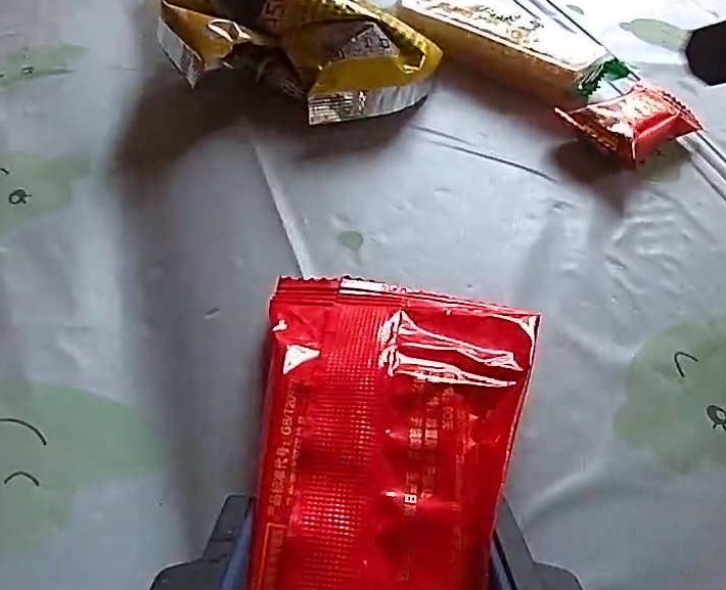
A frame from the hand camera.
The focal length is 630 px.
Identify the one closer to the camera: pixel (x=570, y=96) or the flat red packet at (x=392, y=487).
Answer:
The flat red packet at (x=392, y=487).
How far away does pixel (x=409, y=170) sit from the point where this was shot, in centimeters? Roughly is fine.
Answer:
Approximately 20 centimeters.
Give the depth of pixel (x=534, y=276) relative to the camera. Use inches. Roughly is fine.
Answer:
Approximately 7 inches.
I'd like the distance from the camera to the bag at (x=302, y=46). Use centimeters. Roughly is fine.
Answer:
Approximately 20 centimeters.
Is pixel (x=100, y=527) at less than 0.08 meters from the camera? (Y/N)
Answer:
N.
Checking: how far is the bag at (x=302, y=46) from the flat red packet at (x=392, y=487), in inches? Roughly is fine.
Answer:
Approximately 6 inches.
